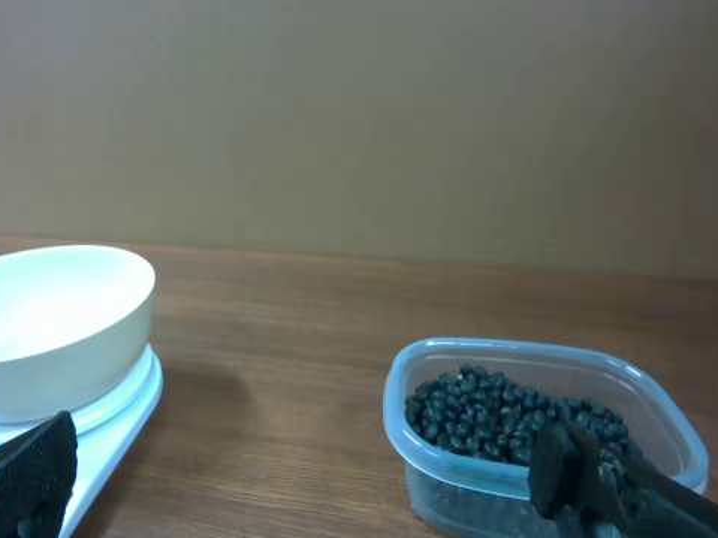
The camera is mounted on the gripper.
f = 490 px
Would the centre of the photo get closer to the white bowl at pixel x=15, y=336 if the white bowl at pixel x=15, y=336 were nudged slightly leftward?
no
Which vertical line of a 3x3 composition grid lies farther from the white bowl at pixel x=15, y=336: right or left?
right
